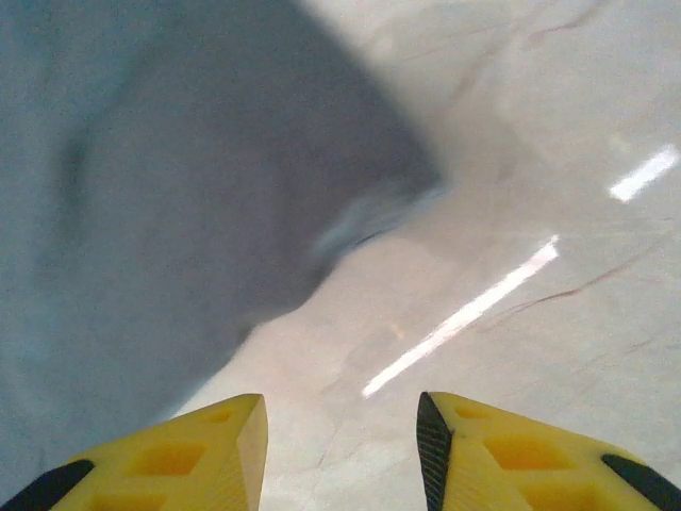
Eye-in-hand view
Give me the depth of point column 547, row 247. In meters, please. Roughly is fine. Maybe 0.12 m.
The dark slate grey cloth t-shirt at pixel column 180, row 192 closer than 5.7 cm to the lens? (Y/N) N
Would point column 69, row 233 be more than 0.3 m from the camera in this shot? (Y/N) N
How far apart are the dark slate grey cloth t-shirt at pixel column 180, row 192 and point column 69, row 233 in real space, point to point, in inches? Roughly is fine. Roughly 2 in.
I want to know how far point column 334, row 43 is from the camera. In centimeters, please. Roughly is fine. Depth: 11 cm.
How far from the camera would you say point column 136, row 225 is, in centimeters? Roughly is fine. I'd estimate 15 cm.
